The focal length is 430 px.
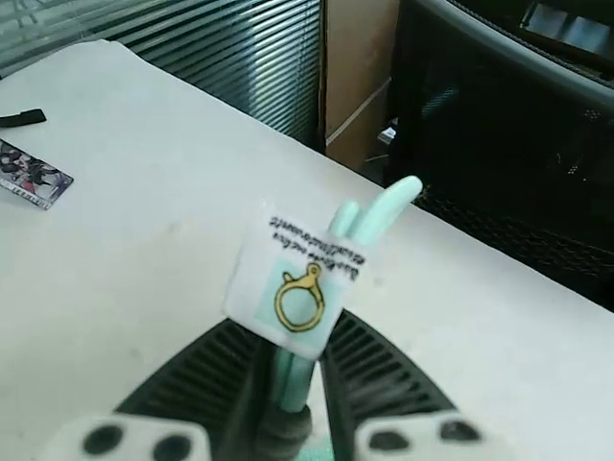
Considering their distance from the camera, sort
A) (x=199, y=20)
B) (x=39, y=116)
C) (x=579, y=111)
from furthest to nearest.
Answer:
(x=199, y=20) → (x=39, y=116) → (x=579, y=111)

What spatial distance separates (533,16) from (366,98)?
0.51 metres

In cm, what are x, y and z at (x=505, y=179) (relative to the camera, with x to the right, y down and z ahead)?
(25.3, -7.0, 58.3)

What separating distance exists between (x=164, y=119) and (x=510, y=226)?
0.51 metres

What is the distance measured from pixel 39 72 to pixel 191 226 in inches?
14.42

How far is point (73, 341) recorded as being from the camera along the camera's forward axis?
0.37m

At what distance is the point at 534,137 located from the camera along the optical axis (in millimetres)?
496

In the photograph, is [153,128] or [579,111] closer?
[579,111]

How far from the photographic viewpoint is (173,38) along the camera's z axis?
84.7cm

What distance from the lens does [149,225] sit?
458 mm

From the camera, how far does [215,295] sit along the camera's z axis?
0.41 metres

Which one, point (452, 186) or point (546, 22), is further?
point (546, 22)

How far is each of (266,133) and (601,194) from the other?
16.21 inches

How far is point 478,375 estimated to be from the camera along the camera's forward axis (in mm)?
388

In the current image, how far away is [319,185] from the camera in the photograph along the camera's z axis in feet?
1.71

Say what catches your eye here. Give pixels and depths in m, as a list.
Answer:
- white paper tag (299, 282): 0.115 m

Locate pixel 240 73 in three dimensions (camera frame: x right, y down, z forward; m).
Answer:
(-0.185, -0.381, 1.049)

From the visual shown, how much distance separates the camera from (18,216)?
44.6cm
